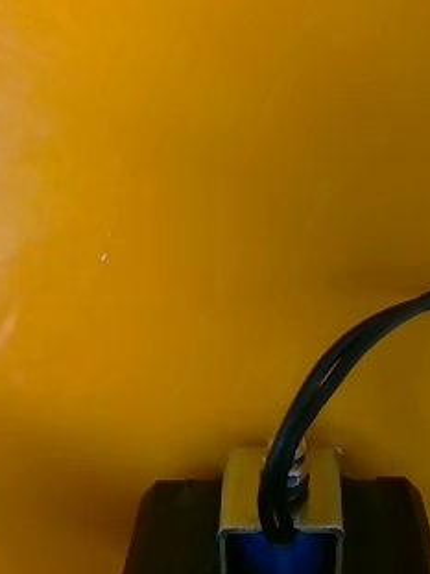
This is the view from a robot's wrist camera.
Could you estimate how far the spot at pixel (167,224) is from the camera (cm)? No need to be exact. Say it as you would aloud.
Nine centimetres
what is distance of the spot at pixel (218,510) to the camera
Report lengths in cm. No need to be exact. Say it as you would aloud.
Ten centimetres
Can you tell how far the spot at pixel (222,157) is from the camera (cm)? No need to be exact. Say it as you would aloud.
Eight centimetres
